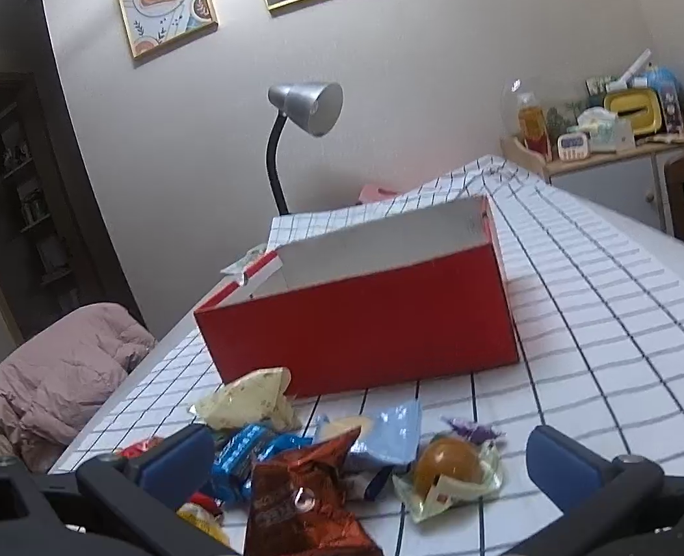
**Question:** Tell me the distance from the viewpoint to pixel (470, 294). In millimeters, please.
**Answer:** Roughly 371 millimeters.

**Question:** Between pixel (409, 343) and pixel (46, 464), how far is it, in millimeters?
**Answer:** Roughly 1149 millimeters.

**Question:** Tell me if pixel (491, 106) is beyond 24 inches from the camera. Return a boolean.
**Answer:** True

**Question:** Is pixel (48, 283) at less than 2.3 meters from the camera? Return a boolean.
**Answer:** False

